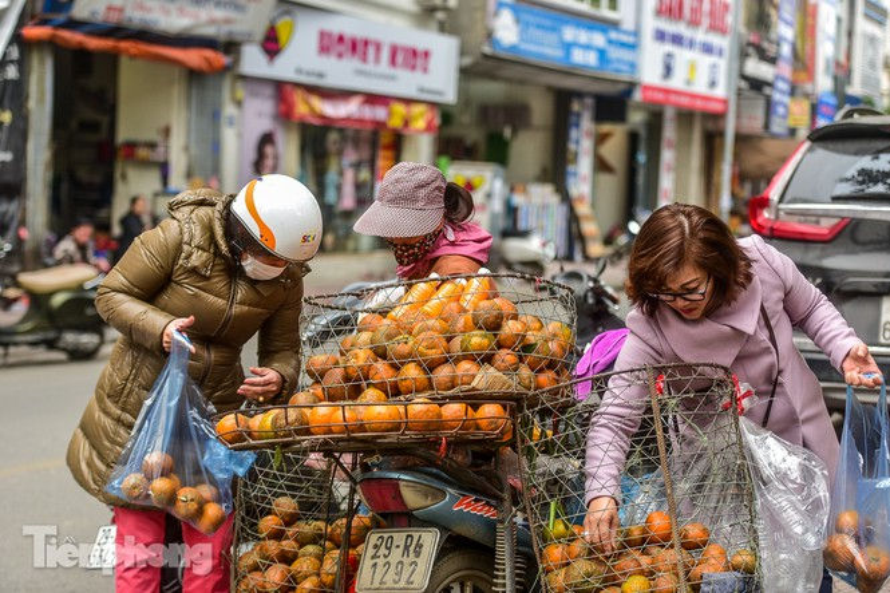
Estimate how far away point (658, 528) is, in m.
3.236
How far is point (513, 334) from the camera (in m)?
3.480
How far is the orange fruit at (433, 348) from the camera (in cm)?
341.2
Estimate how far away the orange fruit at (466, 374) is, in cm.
333.8
